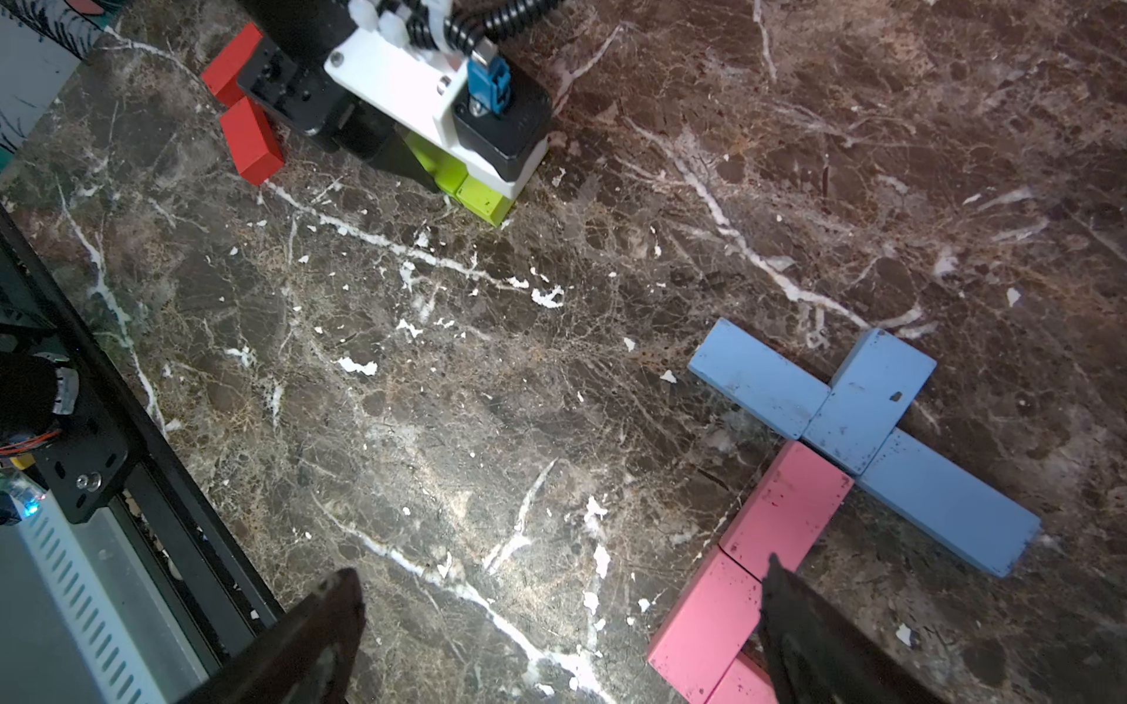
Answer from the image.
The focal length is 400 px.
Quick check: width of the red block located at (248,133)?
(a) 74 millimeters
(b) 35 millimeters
b
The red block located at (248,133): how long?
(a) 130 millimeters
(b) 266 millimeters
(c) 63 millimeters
c
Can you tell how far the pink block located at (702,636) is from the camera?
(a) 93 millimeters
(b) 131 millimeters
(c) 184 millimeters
c
